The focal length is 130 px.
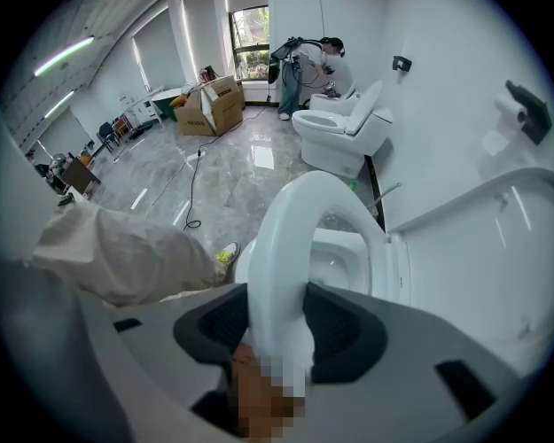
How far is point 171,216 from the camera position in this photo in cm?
96.5

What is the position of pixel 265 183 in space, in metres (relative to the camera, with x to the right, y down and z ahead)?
(-0.097, -0.316, 1.090)

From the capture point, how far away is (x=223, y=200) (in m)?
1.02

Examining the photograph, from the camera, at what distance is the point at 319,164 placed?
113.2 centimetres

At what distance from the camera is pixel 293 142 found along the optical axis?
1.37 metres

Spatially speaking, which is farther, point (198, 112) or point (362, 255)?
point (198, 112)

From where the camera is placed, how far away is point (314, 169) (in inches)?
45.80

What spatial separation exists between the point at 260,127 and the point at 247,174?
95.0cm

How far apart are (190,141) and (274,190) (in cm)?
152.7

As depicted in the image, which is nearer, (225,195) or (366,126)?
(366,126)

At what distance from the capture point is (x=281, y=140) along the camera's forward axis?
1.39 m

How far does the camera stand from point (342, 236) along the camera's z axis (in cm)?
43.4

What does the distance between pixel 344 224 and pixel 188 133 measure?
2315 millimetres

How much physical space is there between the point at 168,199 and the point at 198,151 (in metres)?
0.69

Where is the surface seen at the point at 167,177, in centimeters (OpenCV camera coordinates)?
(-120.2, -47.4, 117.8)

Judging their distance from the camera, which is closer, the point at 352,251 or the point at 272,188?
the point at 352,251

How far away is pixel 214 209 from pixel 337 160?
1106mm

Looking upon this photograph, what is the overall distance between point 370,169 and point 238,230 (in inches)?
54.16

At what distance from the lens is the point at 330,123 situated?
92.1 cm

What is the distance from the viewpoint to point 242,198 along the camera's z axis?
102.7 cm

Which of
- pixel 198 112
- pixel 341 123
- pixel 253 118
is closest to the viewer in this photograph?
pixel 341 123

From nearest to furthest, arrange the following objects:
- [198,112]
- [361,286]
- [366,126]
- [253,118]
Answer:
[361,286]
[366,126]
[198,112]
[253,118]

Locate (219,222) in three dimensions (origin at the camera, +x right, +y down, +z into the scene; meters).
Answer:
(-0.424, 0.011, 0.938)
